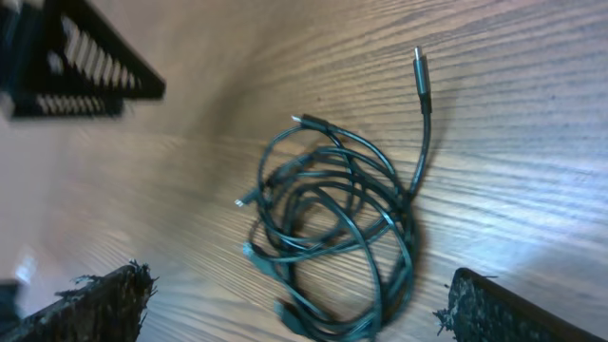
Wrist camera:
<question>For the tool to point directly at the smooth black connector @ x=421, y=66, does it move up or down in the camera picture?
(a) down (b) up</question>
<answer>b</answer>
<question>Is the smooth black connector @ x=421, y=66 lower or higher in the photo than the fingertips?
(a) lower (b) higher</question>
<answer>b</answer>
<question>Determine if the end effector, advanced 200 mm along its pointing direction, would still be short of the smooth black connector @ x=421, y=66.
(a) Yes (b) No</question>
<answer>b</answer>
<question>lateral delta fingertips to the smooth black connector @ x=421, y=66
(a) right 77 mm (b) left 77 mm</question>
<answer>a</answer>
